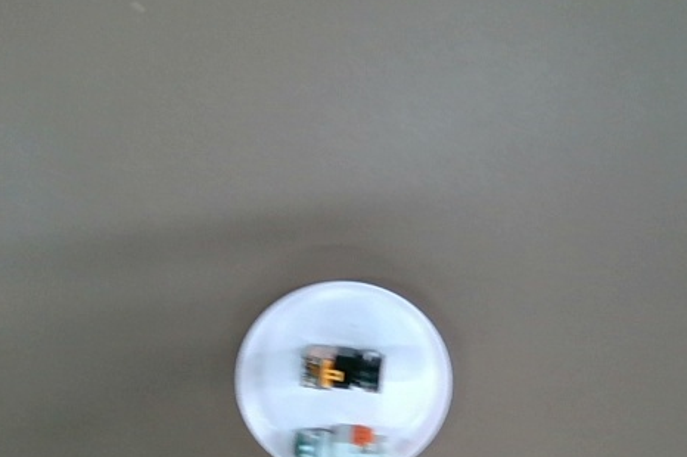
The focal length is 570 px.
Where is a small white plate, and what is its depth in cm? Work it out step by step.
Location: (348, 314)
Edges: (236, 381), (451, 381)
Apparent size = 451 - 236 = 215 px
True size ≈ 18.9 cm
Depth = focal length · true size / apparent size = 570 · 18.9 / 215 = 50.1 cm
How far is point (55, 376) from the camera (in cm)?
50.1
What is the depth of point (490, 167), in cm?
47.6
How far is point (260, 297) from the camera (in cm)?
49.5
